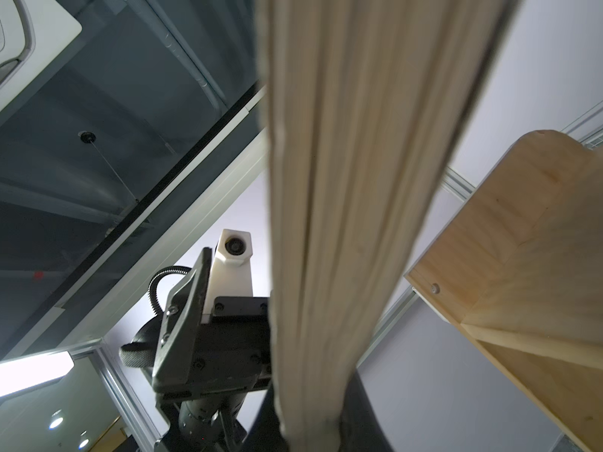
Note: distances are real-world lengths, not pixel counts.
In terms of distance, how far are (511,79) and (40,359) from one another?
109.1cm

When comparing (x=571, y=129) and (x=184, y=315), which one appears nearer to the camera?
(x=184, y=315)

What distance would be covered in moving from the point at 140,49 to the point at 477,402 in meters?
2.402

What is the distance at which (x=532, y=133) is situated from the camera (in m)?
0.229

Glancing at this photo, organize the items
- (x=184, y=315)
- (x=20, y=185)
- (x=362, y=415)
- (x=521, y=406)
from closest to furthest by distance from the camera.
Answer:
(x=362, y=415) < (x=184, y=315) < (x=521, y=406) < (x=20, y=185)

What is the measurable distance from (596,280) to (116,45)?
7.666ft

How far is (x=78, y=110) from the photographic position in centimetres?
191.3

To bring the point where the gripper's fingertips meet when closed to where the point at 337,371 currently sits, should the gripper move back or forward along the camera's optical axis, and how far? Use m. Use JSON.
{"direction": "back", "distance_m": 0.031}

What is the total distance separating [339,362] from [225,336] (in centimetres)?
16.9

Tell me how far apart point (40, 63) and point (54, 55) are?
66mm

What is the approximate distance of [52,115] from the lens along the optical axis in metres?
1.808

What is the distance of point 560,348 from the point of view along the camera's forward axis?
109 millimetres

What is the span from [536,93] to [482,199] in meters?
0.310

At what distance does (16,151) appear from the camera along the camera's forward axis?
1739mm

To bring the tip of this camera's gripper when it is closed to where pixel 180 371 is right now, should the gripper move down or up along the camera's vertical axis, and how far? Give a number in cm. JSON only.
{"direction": "down", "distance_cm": 3.7}

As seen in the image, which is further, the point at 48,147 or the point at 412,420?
the point at 48,147

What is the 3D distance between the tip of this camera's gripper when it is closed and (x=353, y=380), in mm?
26

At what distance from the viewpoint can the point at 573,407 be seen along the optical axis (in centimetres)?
17.4

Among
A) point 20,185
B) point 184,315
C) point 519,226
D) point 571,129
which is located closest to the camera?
point 184,315

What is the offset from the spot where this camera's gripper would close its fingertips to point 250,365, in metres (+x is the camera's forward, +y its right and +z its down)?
(0.099, -0.041, 0.050)

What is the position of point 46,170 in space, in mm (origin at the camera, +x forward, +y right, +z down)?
(1919, -1850, -384)

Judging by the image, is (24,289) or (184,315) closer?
(184,315)

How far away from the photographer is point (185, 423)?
0.234m

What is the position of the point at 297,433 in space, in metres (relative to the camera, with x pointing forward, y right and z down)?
(0.064, -0.001, 0.048)

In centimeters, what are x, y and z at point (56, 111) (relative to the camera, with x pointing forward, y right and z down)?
(181.5, -169.8, -74.6)

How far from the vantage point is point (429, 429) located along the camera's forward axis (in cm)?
58.2

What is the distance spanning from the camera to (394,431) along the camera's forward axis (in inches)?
23.54
